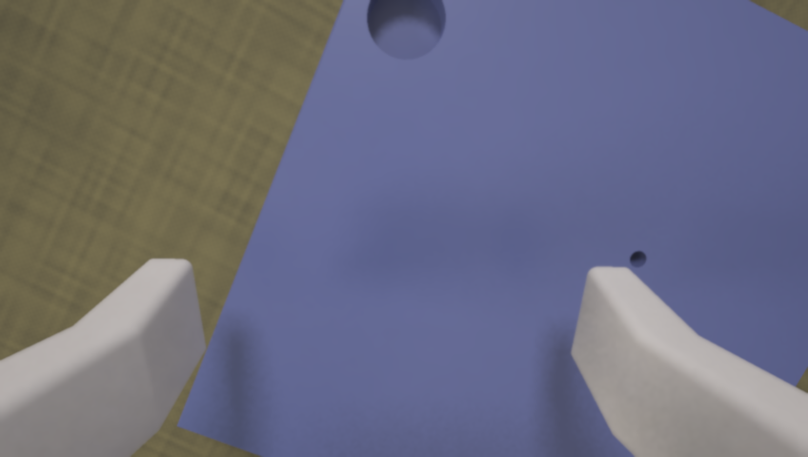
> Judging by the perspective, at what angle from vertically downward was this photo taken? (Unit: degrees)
around 11 deg
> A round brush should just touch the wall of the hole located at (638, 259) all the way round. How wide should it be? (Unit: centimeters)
around 0.5 cm
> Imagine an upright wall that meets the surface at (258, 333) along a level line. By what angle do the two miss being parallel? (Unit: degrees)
around 90 deg
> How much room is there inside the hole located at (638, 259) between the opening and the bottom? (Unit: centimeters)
around 0.7 cm
